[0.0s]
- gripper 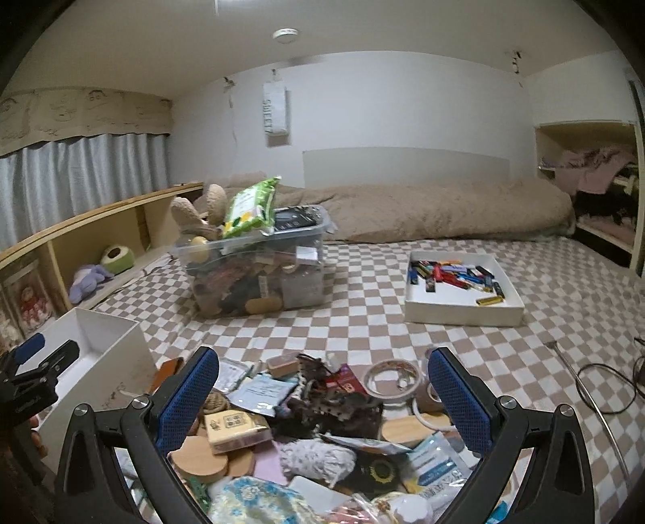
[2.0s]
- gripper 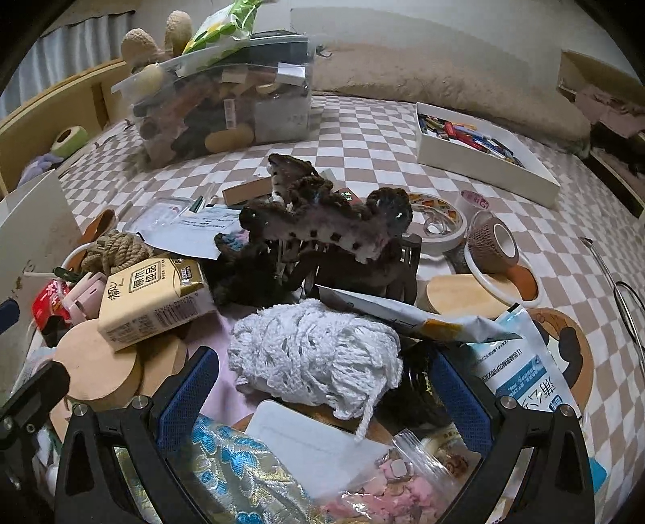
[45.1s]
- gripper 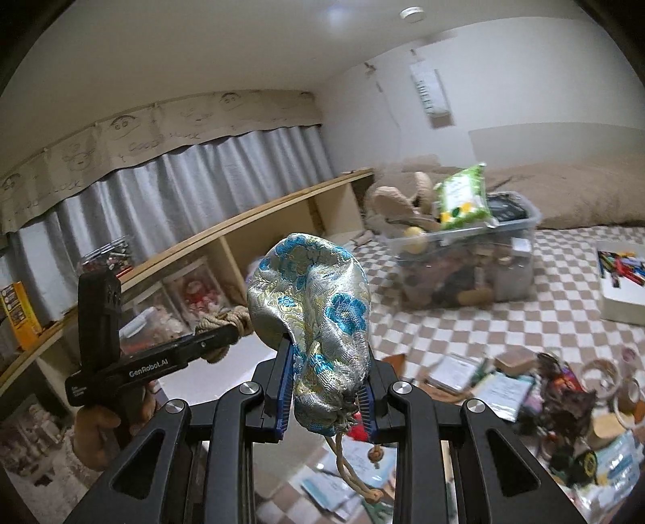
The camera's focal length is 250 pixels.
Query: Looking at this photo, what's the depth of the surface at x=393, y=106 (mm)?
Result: Approximately 1078 mm
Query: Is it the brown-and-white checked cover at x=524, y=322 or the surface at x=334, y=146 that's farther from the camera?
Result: The surface at x=334, y=146
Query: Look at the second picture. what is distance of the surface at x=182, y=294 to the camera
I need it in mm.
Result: Approximately 116 mm
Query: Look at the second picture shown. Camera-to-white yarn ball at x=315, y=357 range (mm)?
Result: Approximately 86 mm
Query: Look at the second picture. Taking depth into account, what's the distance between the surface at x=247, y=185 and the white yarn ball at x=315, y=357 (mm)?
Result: Approximately 168 mm
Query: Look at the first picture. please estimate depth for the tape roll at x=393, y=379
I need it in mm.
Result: Approximately 352 mm
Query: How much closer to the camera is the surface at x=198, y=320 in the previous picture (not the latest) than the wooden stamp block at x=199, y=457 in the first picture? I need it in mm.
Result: 54 mm
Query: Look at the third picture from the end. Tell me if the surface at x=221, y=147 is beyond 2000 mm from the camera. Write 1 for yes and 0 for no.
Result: 0
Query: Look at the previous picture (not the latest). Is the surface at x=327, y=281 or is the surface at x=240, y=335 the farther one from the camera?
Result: The surface at x=327, y=281
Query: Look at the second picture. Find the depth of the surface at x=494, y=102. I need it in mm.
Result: Approximately 550 mm
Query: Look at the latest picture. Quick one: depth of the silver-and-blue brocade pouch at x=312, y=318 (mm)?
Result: Approximately 109 mm
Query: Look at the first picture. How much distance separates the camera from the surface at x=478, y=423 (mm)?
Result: Approximately 60 mm
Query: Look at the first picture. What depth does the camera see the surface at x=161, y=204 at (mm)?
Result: Approximately 1005 mm
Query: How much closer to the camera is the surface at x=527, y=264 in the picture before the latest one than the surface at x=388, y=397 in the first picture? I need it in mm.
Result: 125 mm
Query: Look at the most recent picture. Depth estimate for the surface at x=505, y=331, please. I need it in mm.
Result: Approximately 387 mm
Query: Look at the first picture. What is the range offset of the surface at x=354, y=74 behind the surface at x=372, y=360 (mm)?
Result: Approximately 560 mm
